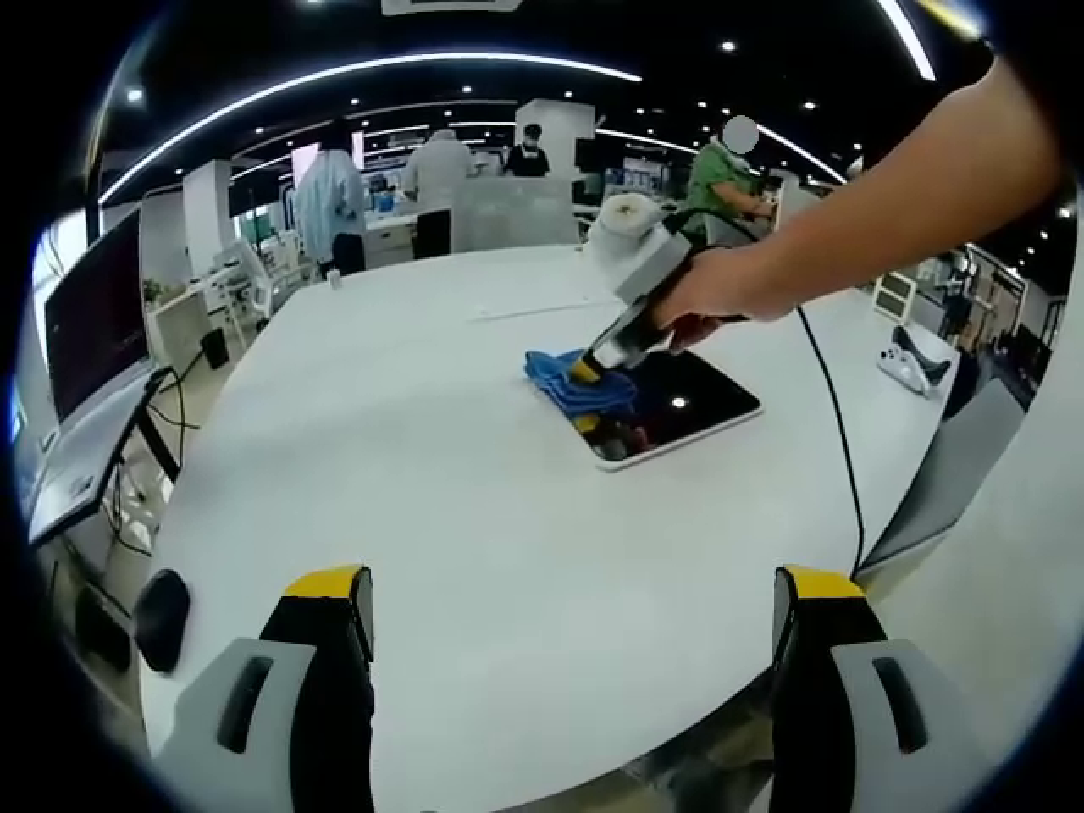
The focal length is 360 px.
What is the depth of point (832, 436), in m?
0.36
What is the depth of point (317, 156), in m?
1.42
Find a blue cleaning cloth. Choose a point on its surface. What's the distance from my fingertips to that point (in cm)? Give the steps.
Where the fingertips would meet: at (556, 553), depth ~ 12.4 cm
Blue cleaning cloth: at (578, 398), depth ~ 36.2 cm
Ahead = object depth - fingertip depth = 36.2 - 12.4 = 23.8 cm
Right of the fingertips ~ 1.8 cm
Down from the fingertips ~ -6.8 cm
Total distance = sqrt(ahead**2 + right**2 + down**2) = sqrt(23.8**2 + 1.8**2 + (-6.8)**2) = 24.8 cm
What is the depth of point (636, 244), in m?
0.25
